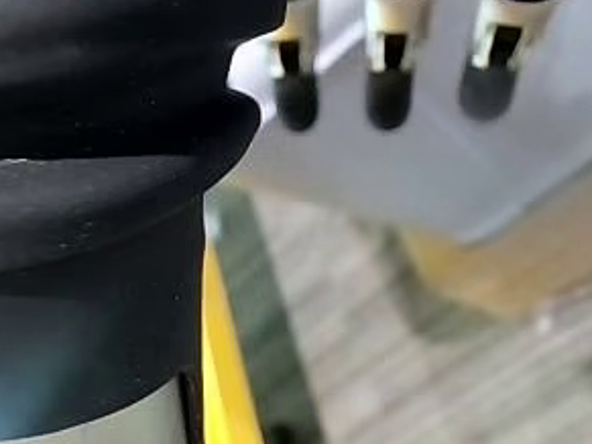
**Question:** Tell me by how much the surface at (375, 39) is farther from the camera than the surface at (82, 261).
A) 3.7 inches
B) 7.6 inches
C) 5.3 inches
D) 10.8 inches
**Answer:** A

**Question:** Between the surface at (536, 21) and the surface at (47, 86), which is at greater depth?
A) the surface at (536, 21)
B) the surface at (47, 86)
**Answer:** A

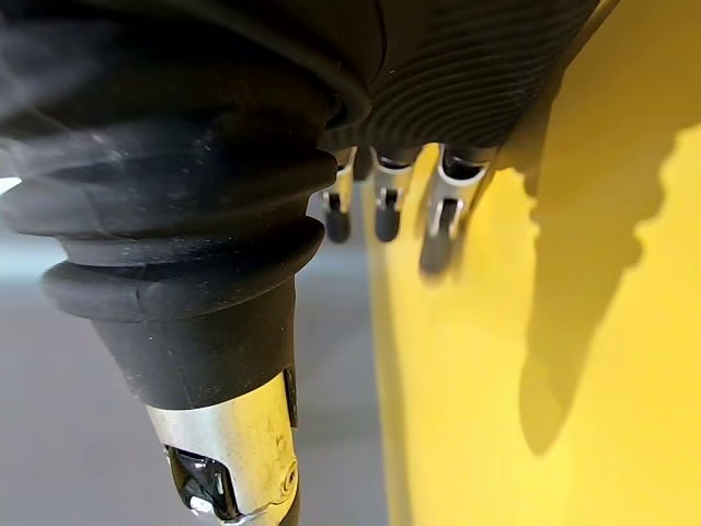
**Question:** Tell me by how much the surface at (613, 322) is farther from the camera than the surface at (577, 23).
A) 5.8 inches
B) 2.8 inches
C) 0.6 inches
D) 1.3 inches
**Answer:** D

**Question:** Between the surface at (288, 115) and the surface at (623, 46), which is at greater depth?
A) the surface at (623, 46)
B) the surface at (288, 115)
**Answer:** A

